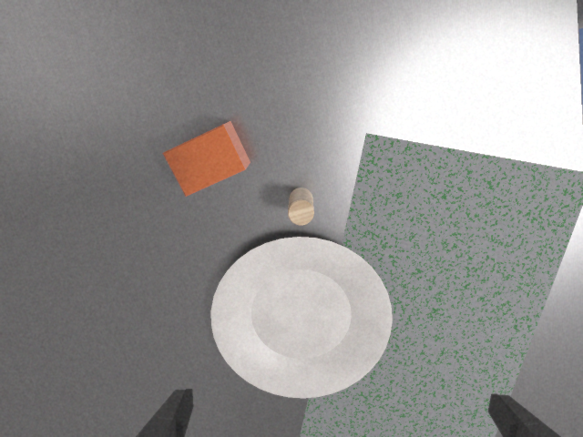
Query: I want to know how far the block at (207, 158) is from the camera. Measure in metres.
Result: 0.377
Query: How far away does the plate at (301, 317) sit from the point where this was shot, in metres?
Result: 0.461
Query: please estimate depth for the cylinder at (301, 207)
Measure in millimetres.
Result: 379
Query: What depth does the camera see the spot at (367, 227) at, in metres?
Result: 0.434
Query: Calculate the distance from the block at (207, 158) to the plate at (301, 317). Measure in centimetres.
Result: 19.5
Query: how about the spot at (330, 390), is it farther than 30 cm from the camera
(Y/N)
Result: Y
